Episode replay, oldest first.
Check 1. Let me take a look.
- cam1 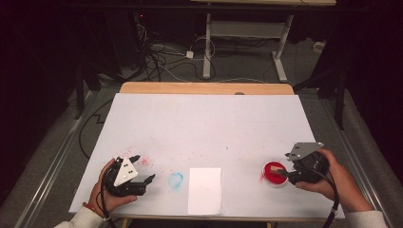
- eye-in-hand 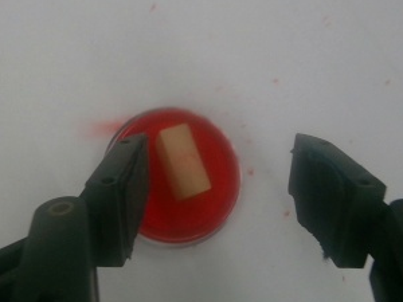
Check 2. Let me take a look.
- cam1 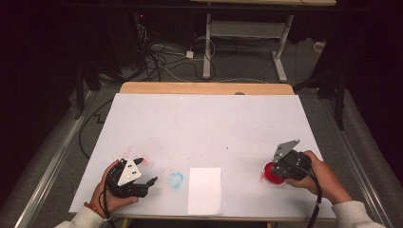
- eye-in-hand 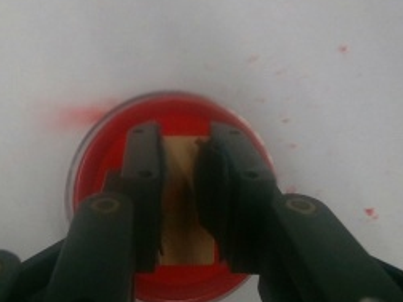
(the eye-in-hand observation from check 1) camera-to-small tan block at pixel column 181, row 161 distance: 137 mm
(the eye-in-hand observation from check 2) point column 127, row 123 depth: 124 mm
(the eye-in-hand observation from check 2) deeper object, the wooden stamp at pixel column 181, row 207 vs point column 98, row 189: point column 98, row 189
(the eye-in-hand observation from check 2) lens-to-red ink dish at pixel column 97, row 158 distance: 119 mm
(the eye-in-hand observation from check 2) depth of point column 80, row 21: 134 mm
